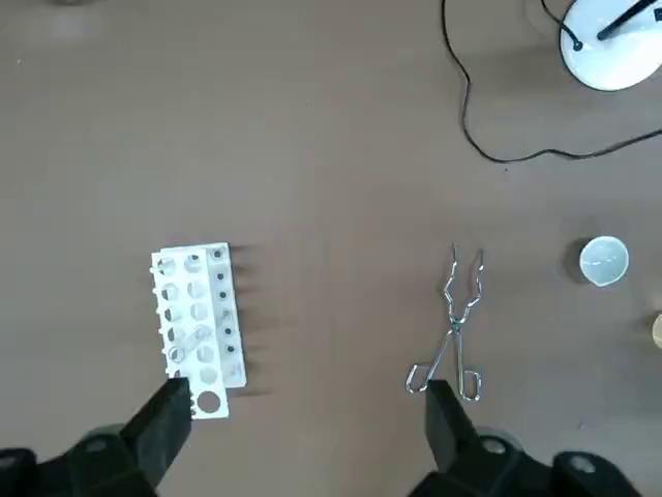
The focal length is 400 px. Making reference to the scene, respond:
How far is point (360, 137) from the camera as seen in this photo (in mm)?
562

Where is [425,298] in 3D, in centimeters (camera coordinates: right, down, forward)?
(13.5, 6.5, 58.5)

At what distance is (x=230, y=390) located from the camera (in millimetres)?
615

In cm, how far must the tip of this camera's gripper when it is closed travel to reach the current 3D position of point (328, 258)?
43.0

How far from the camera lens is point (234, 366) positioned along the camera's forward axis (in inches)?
23.48

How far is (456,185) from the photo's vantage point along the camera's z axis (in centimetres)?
56.3

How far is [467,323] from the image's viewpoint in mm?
586

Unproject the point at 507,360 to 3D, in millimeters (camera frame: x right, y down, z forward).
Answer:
(258, 158, 591)

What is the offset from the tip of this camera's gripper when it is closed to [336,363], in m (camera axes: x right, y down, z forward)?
(0.014, 0.114, 0.447)

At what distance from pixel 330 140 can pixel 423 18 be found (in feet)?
0.672

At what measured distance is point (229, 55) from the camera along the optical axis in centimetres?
55.6

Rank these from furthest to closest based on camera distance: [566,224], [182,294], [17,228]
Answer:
1. [17,228]
2. [566,224]
3. [182,294]

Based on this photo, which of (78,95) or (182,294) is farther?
(78,95)

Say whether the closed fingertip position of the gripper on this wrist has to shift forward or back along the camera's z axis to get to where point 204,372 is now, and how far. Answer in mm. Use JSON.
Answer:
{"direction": "forward", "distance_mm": 355}

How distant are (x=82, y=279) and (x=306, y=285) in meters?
0.343

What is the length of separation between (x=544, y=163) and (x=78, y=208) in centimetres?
67.7

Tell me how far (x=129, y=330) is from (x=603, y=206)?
28.21 inches

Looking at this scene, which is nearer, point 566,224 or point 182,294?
point 182,294

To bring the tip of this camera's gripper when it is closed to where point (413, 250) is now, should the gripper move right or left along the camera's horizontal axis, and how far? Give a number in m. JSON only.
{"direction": "right", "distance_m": 0.124}

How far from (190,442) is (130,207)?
0.375 metres

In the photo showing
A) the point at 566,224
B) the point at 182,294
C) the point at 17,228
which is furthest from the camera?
the point at 17,228

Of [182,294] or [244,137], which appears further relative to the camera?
[244,137]

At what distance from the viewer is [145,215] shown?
1.931 ft

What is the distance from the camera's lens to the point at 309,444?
0.620 metres

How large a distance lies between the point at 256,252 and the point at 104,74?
0.331m

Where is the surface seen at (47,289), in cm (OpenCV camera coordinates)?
(-43.8, 5.4, 60.9)

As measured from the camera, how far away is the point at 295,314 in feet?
1.956
